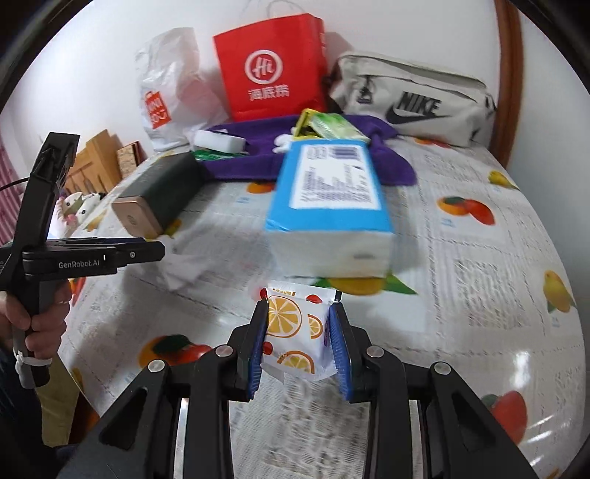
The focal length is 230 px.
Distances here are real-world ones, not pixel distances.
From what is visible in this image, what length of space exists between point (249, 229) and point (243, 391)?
19.6 centimetres

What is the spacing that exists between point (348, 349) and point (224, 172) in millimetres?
296

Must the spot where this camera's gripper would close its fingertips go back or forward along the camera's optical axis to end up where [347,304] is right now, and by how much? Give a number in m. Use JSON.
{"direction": "forward", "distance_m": 0.039}

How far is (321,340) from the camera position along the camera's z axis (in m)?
0.106

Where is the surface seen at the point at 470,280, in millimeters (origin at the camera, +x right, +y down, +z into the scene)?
(156, 27, 164)

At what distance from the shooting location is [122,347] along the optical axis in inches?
5.93

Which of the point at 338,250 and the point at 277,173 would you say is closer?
the point at 338,250

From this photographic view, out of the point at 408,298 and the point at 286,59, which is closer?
the point at 408,298

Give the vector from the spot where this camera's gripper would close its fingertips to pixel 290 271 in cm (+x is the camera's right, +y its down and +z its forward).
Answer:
(-0.9, -2.0, 5.4)

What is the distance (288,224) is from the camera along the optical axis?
0.501ft

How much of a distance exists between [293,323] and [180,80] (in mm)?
562

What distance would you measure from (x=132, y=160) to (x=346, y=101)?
0.879 metres

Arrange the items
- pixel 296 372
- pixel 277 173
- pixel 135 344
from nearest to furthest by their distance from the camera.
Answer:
pixel 296 372, pixel 135 344, pixel 277 173

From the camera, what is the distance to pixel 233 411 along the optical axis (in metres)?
0.121

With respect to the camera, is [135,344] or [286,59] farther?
[286,59]

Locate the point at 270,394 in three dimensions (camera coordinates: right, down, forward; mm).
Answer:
(-19, 96, 129)

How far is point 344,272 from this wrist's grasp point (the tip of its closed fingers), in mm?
62

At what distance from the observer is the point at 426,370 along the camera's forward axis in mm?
66

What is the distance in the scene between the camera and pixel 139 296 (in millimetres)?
191

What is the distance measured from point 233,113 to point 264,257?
46.5cm

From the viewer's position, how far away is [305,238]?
0.153 metres

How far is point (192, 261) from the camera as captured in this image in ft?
0.714

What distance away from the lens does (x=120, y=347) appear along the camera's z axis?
151 millimetres

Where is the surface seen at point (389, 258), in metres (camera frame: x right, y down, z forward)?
(0.067, 0.006, 0.160)

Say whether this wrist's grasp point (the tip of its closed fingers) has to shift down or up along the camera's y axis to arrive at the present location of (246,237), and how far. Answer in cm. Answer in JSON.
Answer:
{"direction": "up", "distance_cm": 5.0}

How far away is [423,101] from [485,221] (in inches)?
11.14

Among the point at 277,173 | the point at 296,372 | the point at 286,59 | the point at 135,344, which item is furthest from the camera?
the point at 286,59
